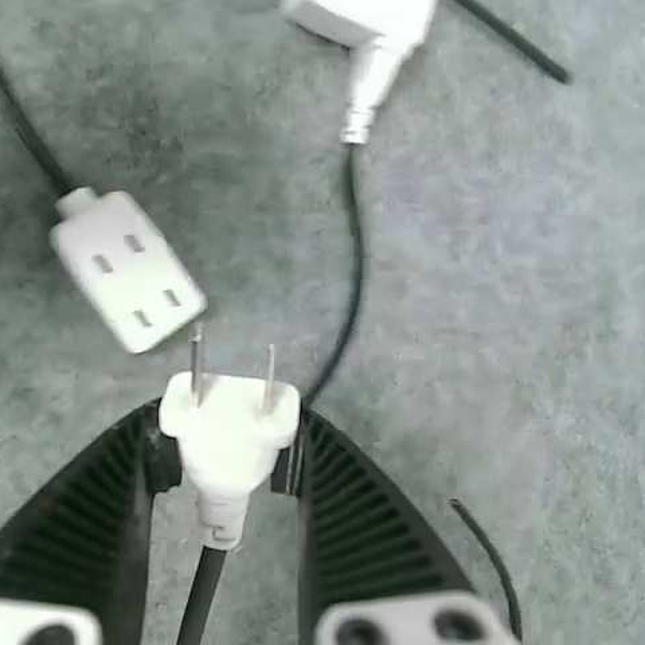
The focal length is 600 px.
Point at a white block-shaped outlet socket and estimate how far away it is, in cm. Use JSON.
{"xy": [125, 268], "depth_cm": 19.9}
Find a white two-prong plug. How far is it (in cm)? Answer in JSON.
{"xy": [227, 419], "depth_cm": 12.3}
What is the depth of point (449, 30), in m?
0.261
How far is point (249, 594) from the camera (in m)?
0.229
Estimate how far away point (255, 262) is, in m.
0.232
